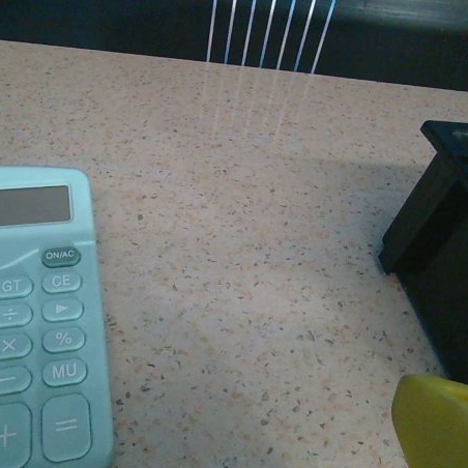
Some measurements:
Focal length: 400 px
The left/right gap between the gripper fingers and the black bin near 450,238 measures twelve centimetres to the right.
In camera coordinates, the black bin near 450,238 has a depth of nineteen centimetres.
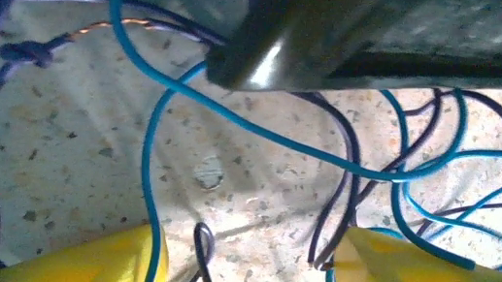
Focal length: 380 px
The left/right gap between the gripper fingers and the knot near 36,53 measures four centimetres to the left.
In camera coordinates, the knot near 36,53 has a depth of seven centimetres.
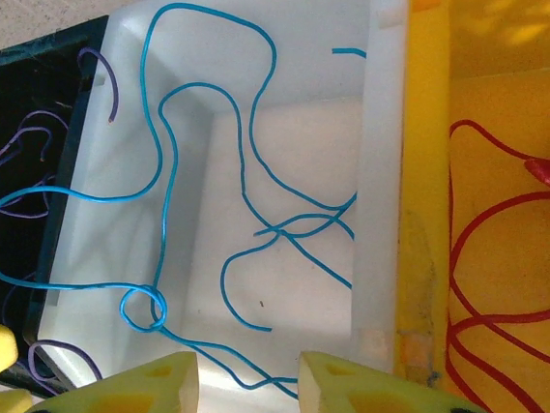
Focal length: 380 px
The left/right gap between the gripper fingers and the white rectangular plastic bin near 330,110 measures four centimetres to the right.
In camera coordinates, the white rectangular plastic bin near 330,110 has a depth of nineteen centimetres.
